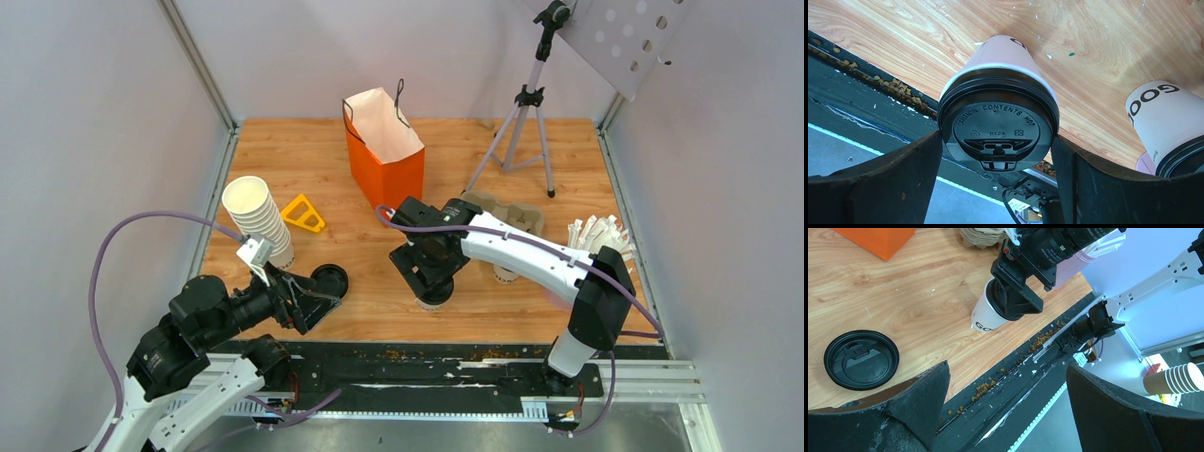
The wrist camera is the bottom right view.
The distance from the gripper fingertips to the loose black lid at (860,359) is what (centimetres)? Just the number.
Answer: 27.6
